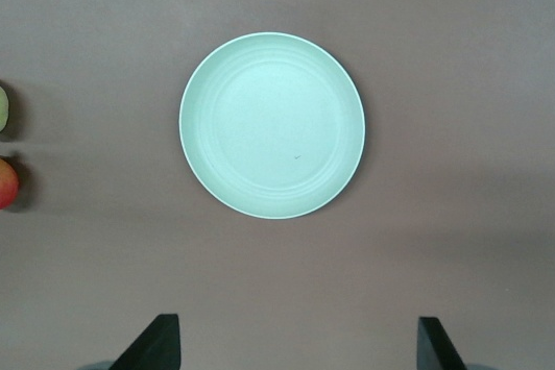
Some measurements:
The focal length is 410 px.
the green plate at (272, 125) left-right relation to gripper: left
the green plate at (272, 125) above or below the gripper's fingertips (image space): above
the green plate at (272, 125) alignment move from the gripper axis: left: 5.7 centimetres / up: 8.6 centimetres
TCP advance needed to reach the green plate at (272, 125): 35.6 centimetres
